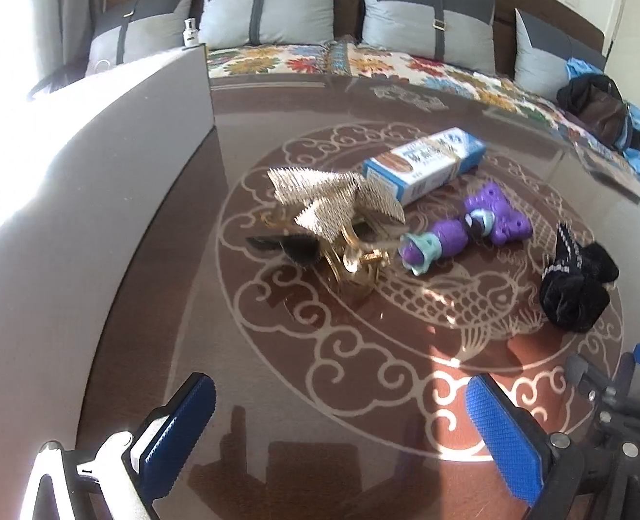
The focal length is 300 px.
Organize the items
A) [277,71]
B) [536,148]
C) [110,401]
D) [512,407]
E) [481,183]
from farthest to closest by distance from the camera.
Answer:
[277,71], [536,148], [481,183], [110,401], [512,407]

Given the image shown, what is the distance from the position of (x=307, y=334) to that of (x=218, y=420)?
0.064m

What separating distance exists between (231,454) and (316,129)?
0.955 feet

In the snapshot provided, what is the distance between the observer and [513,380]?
0.134 m

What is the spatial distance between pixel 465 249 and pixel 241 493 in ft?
0.665

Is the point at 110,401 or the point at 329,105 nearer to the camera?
the point at 110,401

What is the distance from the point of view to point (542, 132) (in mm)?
393

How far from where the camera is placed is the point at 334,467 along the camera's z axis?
0.362 ft

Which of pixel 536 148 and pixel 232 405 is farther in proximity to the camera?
pixel 536 148

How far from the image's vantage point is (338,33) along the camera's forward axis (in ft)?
3.105

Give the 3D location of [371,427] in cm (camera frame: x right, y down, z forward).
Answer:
(2.3, 7.8, 12.3)

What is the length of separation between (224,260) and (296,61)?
0.786 m

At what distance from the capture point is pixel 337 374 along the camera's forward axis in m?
0.139

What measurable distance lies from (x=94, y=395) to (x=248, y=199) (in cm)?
17.2

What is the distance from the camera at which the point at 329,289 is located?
0.560 ft

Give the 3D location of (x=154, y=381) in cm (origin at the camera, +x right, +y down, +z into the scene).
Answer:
(-8.9, 6.1, 13.2)

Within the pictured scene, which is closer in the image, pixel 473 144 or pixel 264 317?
pixel 264 317

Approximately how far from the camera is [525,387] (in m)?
0.131

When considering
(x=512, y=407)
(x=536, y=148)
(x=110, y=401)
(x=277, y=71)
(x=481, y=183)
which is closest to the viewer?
(x=512, y=407)

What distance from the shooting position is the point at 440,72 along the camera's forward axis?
785 mm

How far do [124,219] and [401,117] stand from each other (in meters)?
0.316

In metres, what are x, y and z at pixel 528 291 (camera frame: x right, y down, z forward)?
(0.148, 0.019, 0.174)

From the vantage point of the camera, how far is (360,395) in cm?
13.2
